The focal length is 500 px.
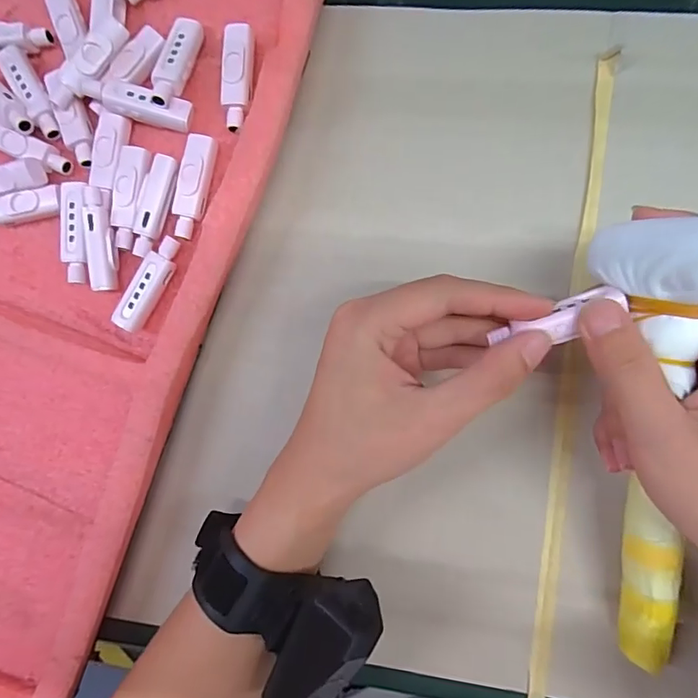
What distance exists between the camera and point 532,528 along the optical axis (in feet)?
0.898

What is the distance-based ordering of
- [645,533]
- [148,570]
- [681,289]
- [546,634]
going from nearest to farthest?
[681,289] < [645,533] < [546,634] < [148,570]

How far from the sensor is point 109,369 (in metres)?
0.278

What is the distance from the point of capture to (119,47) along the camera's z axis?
0.279 m

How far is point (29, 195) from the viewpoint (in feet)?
0.933

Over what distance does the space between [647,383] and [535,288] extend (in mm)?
103

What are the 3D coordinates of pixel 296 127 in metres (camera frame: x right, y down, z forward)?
(-0.031, -0.129, 0.294)

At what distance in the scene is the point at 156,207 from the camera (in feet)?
0.908

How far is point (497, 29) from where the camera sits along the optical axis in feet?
0.943

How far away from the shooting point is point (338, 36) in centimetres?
29.2

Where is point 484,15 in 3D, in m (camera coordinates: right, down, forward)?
(0.077, -0.190, 0.288)

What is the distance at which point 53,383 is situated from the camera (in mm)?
290

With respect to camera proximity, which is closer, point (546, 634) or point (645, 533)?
point (645, 533)

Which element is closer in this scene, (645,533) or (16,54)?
(645,533)

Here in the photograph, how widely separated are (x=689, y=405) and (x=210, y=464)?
0.790ft

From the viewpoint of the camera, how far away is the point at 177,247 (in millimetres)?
280

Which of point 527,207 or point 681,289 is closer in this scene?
point 681,289

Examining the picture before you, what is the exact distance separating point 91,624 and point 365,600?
156 millimetres

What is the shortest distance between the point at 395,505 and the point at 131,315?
18.0cm

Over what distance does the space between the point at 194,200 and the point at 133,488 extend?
159 mm

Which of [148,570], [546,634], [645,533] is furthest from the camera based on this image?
[148,570]

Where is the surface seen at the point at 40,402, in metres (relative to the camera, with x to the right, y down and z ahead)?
(-0.180, 0.031, 0.294)

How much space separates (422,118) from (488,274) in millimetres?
99
